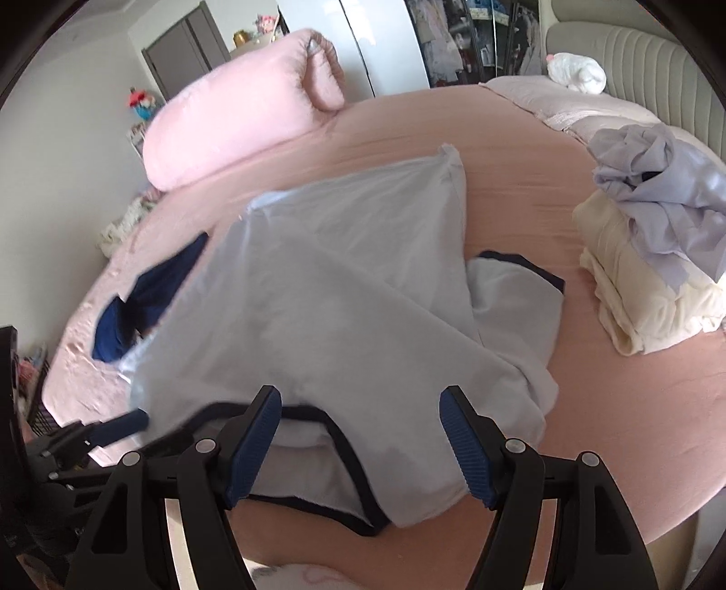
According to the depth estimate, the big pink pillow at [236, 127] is 67 cm from the camera.
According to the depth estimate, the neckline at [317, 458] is 15 cm from the camera.
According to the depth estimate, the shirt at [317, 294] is 23 cm from the camera.
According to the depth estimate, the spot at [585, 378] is 14 cm from the camera.
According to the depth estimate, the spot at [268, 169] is 60 cm from the camera.
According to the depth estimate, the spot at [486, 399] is 13 cm from the camera.
